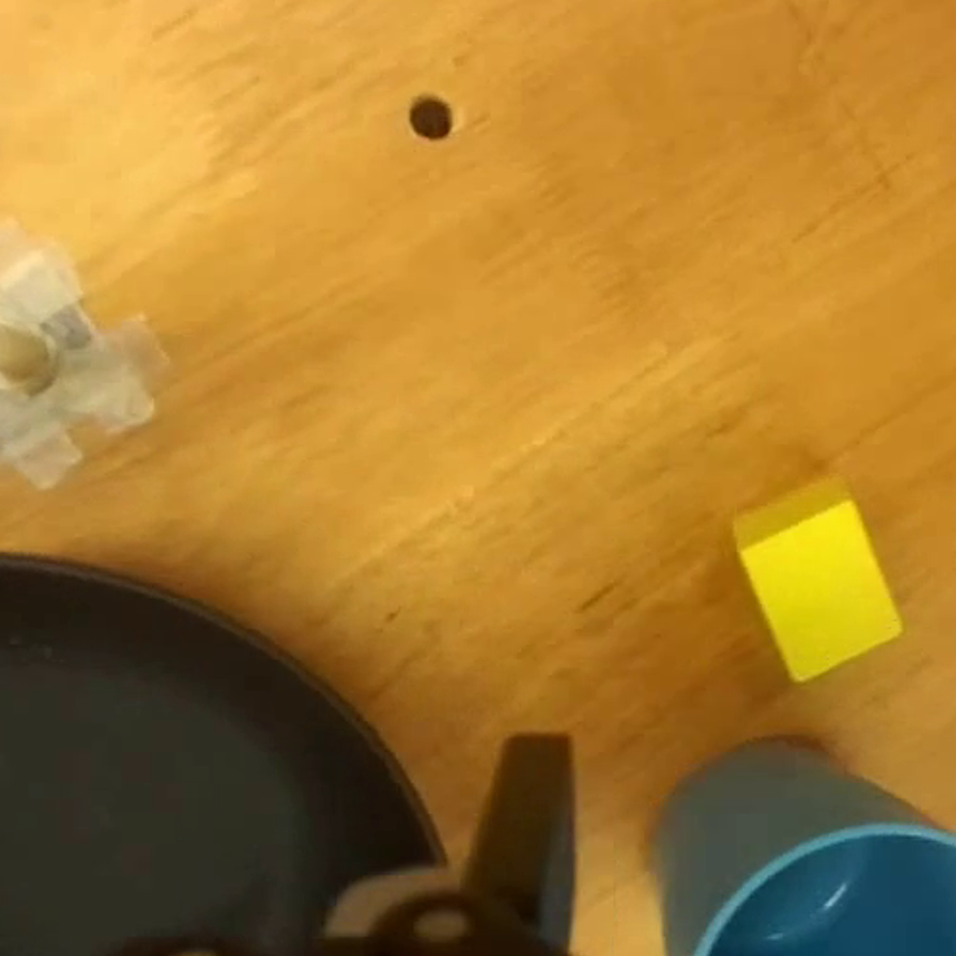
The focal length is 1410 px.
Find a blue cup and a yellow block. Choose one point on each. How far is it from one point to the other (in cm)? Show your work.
Blue cup: pixel (858, 943), depth ≈ 34.7 cm
Yellow block: pixel (824, 601), depth ≈ 31.6 cm
Difference in the image plane ≈ 8.5 cm
Depth difference = 34.7 - 31.6 = 3.1 cm
Distance = sqrt(difference in the image plane^2 + depth difference^2) = sqrt(8.5^2 + 3.1^2) = 9.0 cm
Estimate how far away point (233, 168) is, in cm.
29.6
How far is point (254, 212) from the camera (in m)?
0.299
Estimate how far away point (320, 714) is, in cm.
27.4
